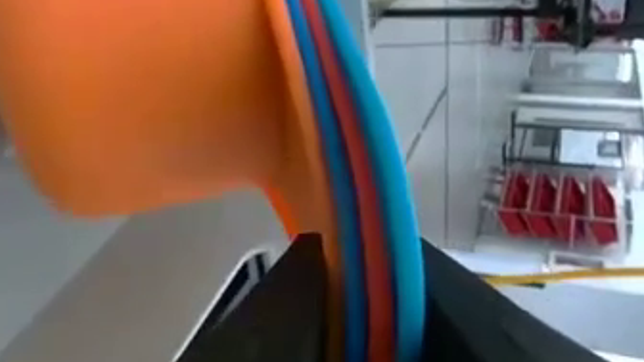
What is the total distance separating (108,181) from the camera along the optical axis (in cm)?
11.7

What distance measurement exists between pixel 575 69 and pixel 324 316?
5.498 meters

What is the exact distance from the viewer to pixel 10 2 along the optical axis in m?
0.101

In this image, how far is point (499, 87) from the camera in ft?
17.053

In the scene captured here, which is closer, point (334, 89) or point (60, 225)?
point (334, 89)

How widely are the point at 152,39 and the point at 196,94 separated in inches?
0.48

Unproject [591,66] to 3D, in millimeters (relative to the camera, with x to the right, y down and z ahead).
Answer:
(2146, -926, 5042)

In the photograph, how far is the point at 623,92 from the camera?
16.389 ft

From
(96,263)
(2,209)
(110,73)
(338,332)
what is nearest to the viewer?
(338,332)

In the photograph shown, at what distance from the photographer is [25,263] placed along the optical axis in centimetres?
17.0

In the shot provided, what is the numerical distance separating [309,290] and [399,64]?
349.0cm

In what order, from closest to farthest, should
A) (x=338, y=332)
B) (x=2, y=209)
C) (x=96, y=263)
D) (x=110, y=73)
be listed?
(x=338, y=332), (x=110, y=73), (x=2, y=209), (x=96, y=263)

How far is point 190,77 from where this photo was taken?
0.352ft

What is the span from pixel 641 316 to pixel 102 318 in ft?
18.824

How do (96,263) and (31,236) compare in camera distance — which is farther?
(96,263)

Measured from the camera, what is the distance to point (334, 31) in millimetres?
92

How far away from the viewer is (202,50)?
10.5 cm

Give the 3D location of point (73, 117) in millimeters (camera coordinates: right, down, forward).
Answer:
(-44, -11, 107)

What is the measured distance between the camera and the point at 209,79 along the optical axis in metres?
0.108

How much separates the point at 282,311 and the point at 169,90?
5.1 cm

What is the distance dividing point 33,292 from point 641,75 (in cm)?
544.7

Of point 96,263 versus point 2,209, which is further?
point 96,263

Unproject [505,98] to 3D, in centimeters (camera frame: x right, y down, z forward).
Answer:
(153.8, -70.3, 531.5)
